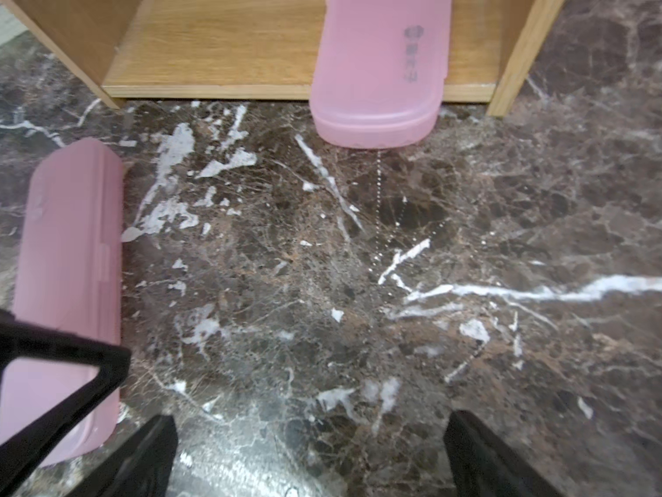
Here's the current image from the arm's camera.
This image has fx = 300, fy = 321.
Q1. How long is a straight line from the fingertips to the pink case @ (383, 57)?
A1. 18.4 centimetres.

